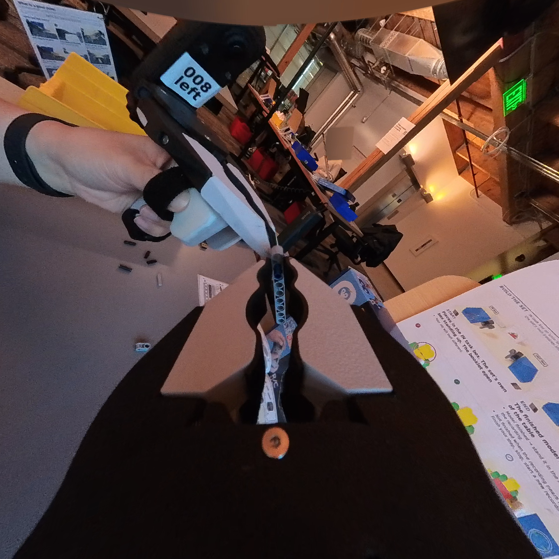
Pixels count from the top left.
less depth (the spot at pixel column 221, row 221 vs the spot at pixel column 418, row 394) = spot at pixel column 418, row 394
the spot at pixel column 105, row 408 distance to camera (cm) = 6.0
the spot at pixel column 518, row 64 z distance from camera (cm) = 267.7
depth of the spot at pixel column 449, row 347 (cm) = 34.1
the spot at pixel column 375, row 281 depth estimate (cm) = 495.7
